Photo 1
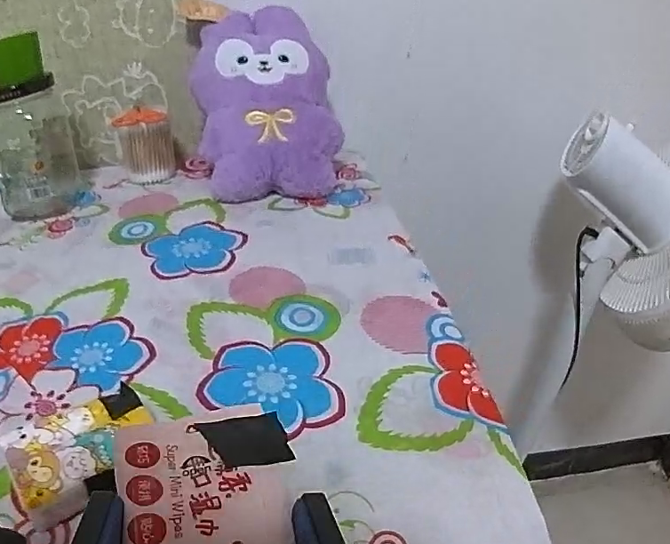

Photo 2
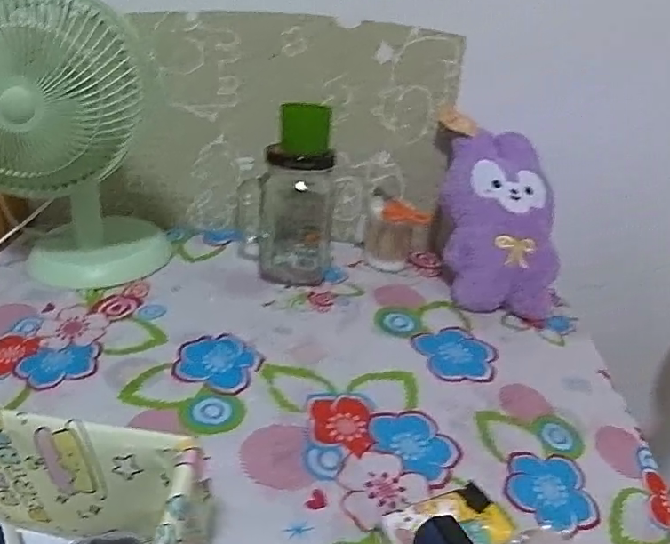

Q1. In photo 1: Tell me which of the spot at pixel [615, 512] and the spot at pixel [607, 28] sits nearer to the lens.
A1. spot at pixel [607, 28]

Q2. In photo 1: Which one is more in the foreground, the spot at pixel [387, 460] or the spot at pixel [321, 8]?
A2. spot at pixel [387, 460]

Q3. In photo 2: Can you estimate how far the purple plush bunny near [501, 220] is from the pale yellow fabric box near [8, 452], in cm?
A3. 51.1

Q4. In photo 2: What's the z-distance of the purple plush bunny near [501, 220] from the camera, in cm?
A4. 57.6

